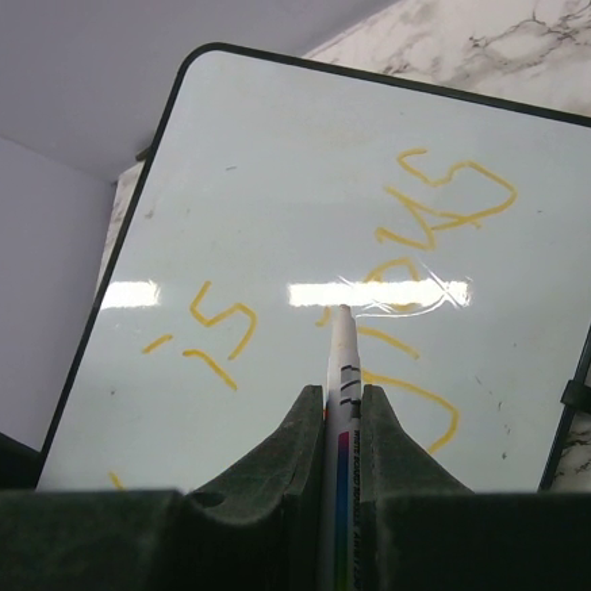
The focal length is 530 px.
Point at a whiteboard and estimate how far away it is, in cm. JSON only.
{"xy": [302, 183], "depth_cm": 32.4}
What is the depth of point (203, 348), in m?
0.33
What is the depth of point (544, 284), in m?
0.29
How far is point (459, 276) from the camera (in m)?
0.30
